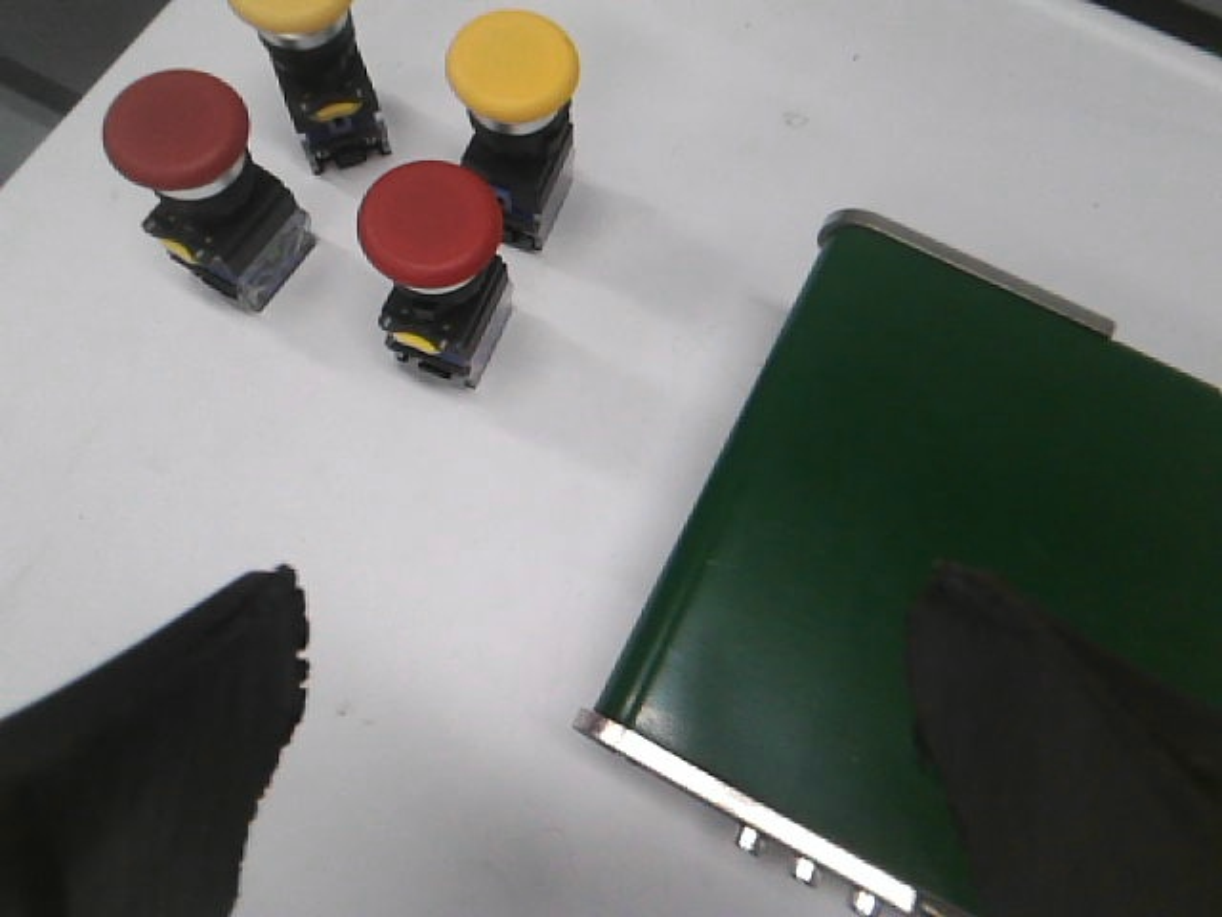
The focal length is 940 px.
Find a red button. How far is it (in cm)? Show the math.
Location: (430, 214)
Edge pixels: (358, 225), (501, 225)
Span in the image = 501 - 358 = 143 px
Real span: about 3.7 cm
Depth = focal length * real span / span in the image = 940 * 3.7 / 143 = 24.3 cm
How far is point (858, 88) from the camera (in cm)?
36.3
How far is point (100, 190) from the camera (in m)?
0.328
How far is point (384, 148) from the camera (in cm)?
33.4
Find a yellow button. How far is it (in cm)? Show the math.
Location: (510, 62)
Edge pixels: (447, 66), (577, 66)
Span in the image = 577 - 447 = 130 px
Real span: about 3.6 cm
Depth = focal length * real span / span in the image = 940 * 3.6 / 130 = 26.0 cm
